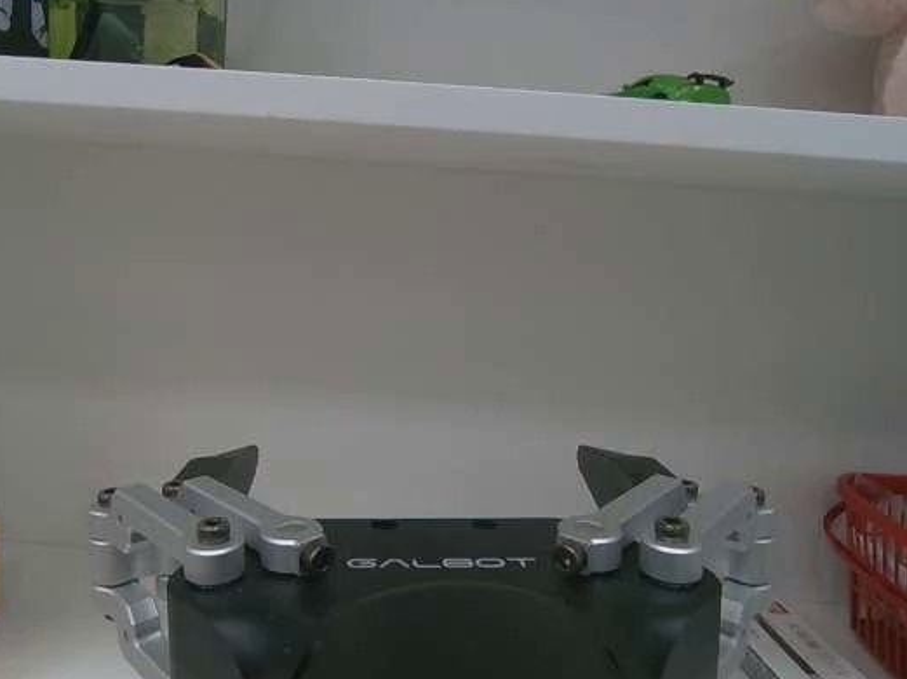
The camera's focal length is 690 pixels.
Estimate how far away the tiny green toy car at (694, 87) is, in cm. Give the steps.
Actual span ≈ 4.5 cm
Edge pixels: (633, 83), (729, 90)
Span in the image = sqrt((729 - 633)^2 + (90 - 83)^2) = 96 px
Depth = focal length * actual span / span in the image = 690 * 4.5 / 96 = 32.3 cm
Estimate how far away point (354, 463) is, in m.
0.549
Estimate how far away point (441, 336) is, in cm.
53.2
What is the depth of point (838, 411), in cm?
53.3
